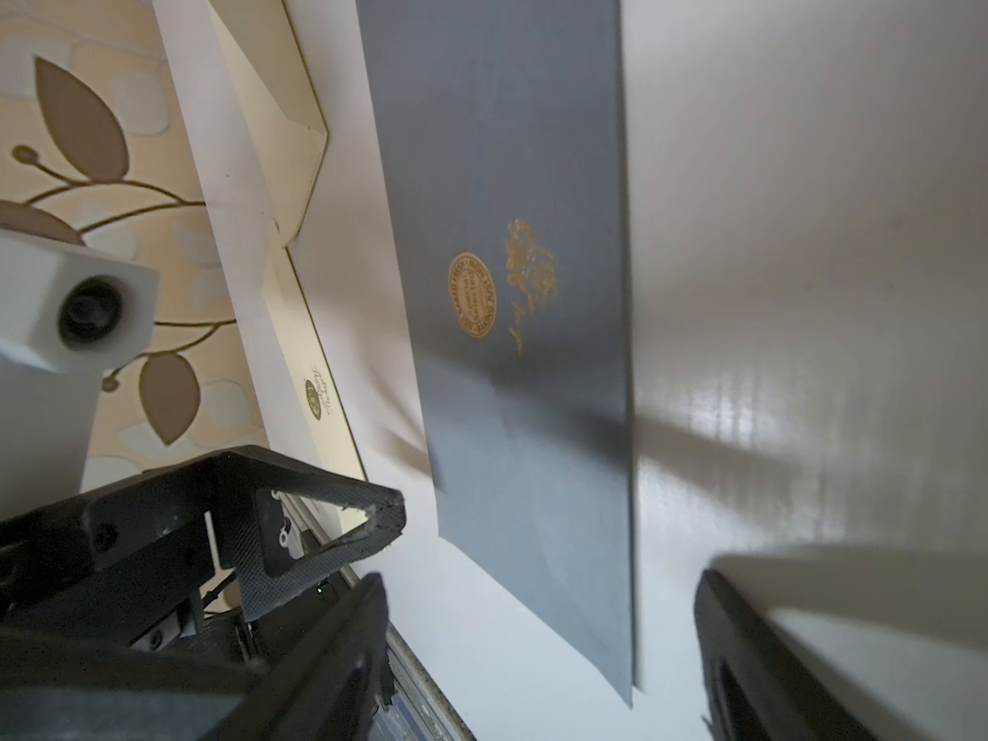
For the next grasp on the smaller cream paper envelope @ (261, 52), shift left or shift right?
Left

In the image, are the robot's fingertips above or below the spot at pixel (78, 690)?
Above

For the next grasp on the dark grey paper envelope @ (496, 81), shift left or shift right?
Left

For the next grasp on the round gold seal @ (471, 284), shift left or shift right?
Left

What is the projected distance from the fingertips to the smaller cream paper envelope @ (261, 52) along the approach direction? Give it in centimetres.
15.0 centimetres

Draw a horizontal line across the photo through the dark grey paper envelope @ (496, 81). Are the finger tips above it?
No

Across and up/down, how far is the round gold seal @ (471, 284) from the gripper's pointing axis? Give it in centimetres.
2.3 centimetres left and 4.8 centimetres up

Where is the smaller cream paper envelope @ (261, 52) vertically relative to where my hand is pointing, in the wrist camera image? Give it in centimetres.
12.0 centimetres up

